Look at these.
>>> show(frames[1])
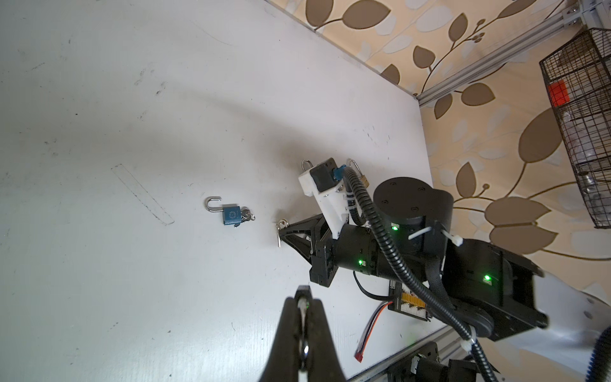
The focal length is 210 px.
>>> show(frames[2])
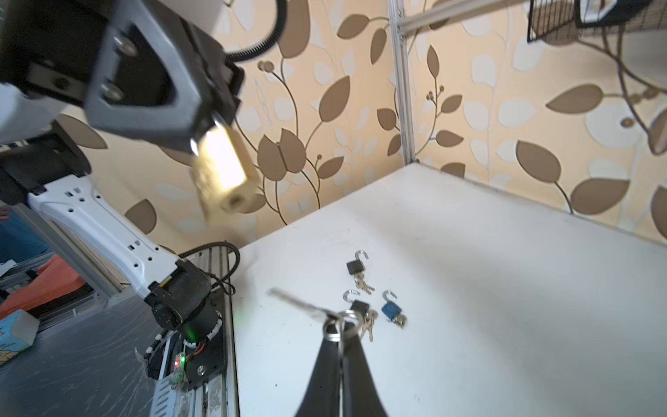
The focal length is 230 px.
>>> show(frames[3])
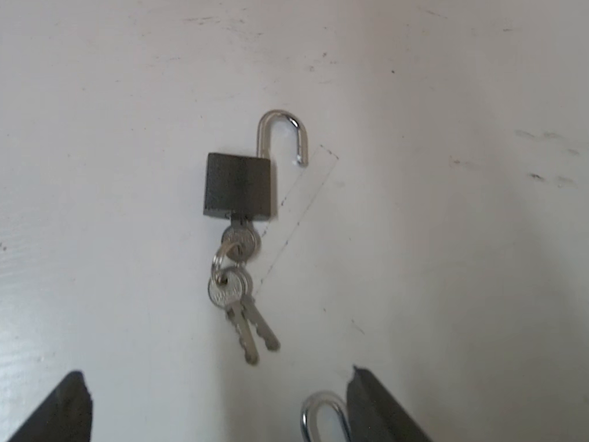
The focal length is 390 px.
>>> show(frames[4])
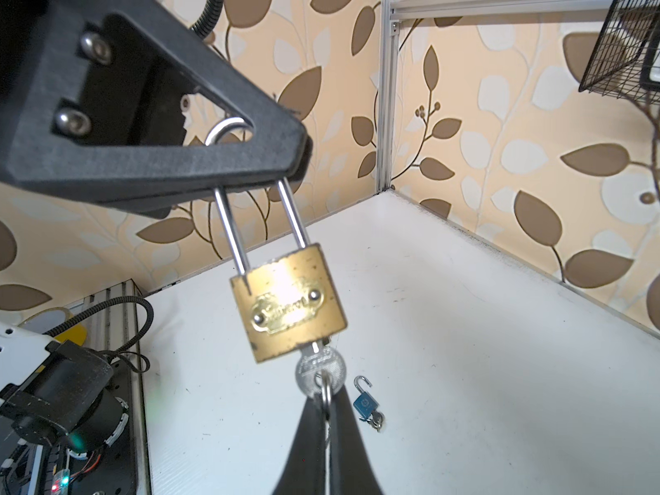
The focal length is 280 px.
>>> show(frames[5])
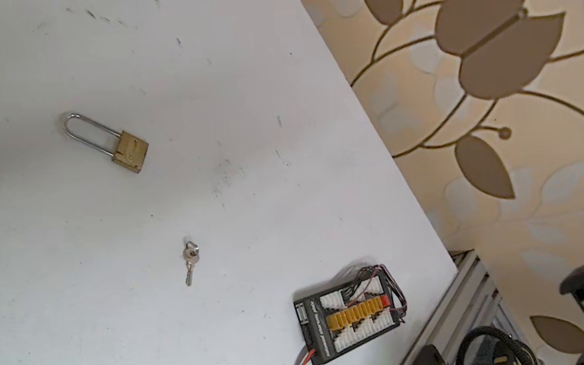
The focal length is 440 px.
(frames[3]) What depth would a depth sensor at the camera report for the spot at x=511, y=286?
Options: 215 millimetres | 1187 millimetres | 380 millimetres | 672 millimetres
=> 215 millimetres
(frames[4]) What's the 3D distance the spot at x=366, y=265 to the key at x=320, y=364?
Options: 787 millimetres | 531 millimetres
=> 531 millimetres
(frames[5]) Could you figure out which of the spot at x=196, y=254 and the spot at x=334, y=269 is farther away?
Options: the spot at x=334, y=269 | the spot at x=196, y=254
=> the spot at x=334, y=269
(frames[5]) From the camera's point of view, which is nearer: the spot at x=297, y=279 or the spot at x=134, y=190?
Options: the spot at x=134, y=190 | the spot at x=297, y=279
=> the spot at x=134, y=190
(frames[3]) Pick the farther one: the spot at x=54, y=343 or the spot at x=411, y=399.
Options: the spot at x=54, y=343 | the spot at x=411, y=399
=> the spot at x=411, y=399
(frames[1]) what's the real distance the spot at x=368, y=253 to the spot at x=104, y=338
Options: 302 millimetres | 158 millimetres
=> 302 millimetres
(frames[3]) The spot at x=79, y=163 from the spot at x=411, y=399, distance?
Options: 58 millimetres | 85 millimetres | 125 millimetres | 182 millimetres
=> 182 millimetres
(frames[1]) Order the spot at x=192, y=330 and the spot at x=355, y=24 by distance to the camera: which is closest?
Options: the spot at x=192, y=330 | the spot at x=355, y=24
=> the spot at x=192, y=330
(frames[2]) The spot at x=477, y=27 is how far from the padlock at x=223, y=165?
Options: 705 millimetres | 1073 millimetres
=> 705 millimetres
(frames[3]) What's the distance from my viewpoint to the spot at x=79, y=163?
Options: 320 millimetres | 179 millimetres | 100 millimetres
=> 179 millimetres
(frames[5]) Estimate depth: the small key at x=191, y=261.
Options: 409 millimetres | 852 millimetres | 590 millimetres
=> 409 millimetres
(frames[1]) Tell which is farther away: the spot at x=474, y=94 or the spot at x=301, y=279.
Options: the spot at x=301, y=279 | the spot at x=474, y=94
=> the spot at x=474, y=94
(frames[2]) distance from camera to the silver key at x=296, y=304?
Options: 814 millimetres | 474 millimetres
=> 474 millimetres
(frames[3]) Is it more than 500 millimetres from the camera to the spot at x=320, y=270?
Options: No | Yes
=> No
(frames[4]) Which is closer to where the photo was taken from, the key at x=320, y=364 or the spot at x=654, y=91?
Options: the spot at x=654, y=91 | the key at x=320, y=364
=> the key at x=320, y=364
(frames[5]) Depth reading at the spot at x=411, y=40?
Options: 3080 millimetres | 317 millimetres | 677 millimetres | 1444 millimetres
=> 677 millimetres
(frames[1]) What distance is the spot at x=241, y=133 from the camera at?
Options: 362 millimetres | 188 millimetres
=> 362 millimetres
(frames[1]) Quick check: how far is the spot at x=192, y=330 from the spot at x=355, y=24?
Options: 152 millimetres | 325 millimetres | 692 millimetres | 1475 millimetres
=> 692 millimetres
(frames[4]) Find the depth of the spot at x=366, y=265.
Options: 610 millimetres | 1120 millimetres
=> 610 millimetres
